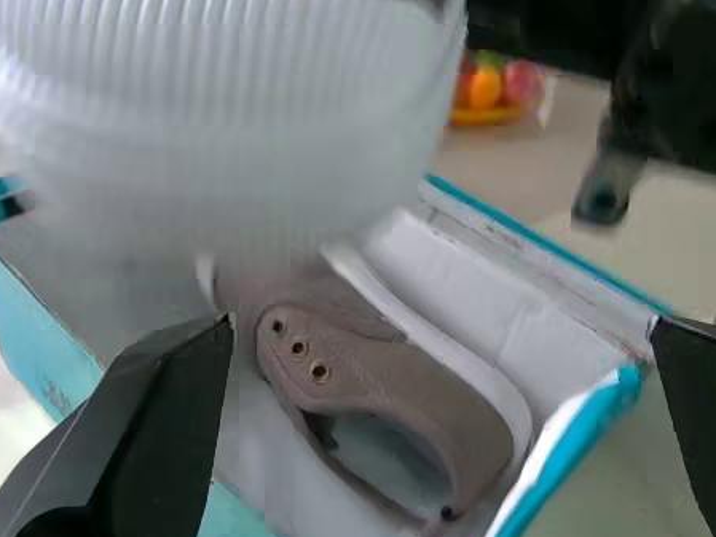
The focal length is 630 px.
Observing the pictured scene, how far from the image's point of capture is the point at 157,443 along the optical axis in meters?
0.071

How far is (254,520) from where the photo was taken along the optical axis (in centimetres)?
14.3

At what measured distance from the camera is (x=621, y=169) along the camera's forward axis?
0.114 meters

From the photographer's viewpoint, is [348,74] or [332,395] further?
[332,395]

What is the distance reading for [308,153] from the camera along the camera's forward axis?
0.275ft

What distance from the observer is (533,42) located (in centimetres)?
11.1

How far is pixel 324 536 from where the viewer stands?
19.5 cm

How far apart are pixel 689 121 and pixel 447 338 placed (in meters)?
0.129

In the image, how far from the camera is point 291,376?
209 mm

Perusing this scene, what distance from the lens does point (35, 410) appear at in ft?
0.803

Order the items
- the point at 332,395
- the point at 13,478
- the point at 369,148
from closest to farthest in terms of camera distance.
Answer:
the point at 13,478 → the point at 369,148 → the point at 332,395

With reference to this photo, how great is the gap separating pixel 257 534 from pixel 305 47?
11.2 centimetres

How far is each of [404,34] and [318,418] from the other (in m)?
0.156

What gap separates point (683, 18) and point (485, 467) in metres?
0.140

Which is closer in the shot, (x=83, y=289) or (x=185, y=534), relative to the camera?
(x=185, y=534)

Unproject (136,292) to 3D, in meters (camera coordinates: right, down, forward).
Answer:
(-0.077, 0.009, 0.225)

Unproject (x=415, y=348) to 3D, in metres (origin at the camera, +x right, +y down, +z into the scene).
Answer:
(0.019, 0.026, 0.207)

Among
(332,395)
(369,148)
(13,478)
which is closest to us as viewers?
(13,478)

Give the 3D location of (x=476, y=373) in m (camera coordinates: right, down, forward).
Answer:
(0.039, 0.035, 0.206)

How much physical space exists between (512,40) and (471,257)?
0.113 metres

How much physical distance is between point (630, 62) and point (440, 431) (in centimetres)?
12.3

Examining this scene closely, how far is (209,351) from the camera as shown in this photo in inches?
3.66
